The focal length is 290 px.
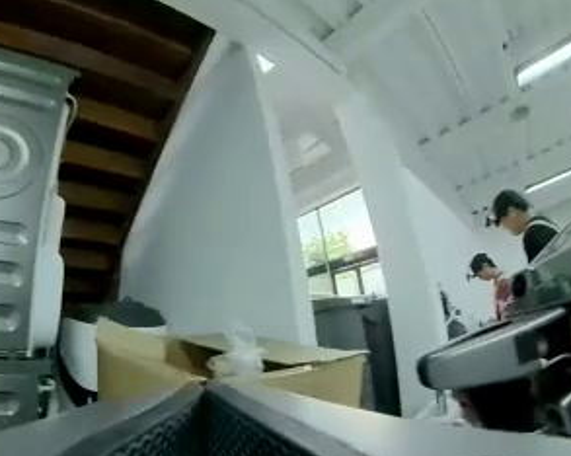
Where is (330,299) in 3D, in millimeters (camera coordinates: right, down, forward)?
(212, 323, 1371)

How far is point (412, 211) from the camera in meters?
1.75

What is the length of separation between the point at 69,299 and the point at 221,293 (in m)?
1.47

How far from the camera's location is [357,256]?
405.2 centimetres

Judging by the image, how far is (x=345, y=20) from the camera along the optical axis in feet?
5.83

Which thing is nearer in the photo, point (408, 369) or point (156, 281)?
point (408, 369)

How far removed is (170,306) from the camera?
1592 millimetres

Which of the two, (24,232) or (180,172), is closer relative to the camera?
(24,232)

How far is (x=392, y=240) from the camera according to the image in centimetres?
174.1

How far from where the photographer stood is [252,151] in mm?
1349

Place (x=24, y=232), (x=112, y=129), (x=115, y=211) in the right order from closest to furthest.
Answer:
1. (x=24, y=232)
2. (x=112, y=129)
3. (x=115, y=211)

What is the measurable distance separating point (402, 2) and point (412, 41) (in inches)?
19.65

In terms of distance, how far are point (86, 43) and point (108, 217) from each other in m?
1.15

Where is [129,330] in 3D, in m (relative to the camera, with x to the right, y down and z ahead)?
(-0.477, 0.328, 0.800)

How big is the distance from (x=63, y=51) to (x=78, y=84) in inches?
8.16

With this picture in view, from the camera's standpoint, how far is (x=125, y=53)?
1.34 meters

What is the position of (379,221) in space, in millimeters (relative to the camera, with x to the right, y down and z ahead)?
(560, -42, 1815)

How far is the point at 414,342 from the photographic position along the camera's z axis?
1563mm

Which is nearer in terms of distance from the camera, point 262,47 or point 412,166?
point 262,47

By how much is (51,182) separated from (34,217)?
0.381 ft

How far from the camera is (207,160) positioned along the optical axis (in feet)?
5.22

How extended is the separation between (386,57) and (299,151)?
1161 millimetres

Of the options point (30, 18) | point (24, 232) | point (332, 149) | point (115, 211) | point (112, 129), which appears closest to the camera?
point (24, 232)
